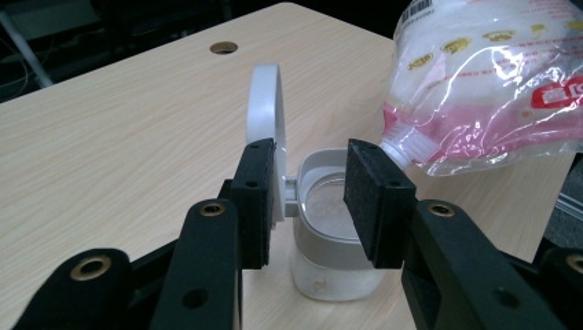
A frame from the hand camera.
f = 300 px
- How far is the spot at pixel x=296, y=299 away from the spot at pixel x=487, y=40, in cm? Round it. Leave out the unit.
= 22
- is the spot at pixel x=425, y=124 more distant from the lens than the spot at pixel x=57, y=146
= No.
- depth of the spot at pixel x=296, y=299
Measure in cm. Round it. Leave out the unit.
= 25
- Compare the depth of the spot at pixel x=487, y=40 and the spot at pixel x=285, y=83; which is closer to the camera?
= spot at pixel x=487, y=40
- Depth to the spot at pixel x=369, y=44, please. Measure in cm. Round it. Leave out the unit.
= 55
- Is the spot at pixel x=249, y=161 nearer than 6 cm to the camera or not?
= No.
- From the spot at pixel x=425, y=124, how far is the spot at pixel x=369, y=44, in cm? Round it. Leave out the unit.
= 43
